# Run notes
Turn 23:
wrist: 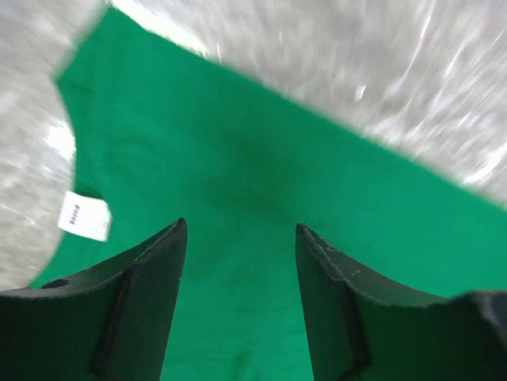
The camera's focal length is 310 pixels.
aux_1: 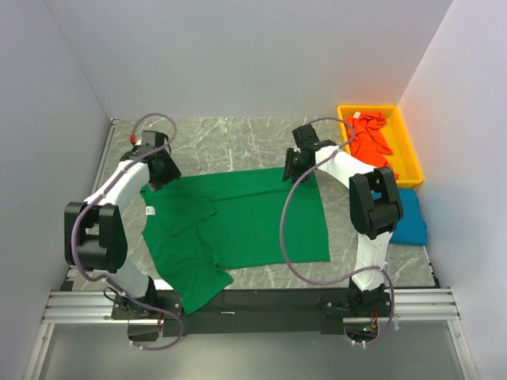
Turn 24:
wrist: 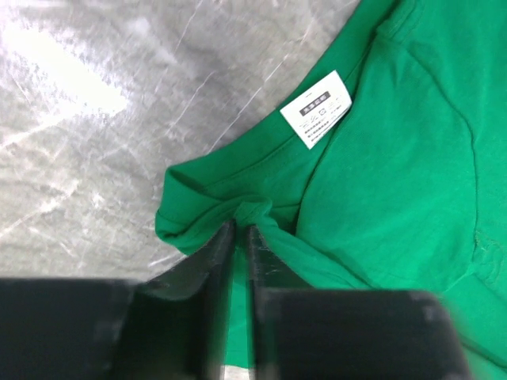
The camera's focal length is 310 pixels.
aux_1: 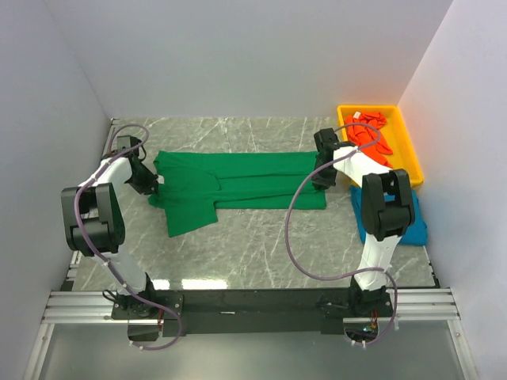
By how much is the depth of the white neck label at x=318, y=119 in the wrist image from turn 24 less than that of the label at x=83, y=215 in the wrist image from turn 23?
0.07 m
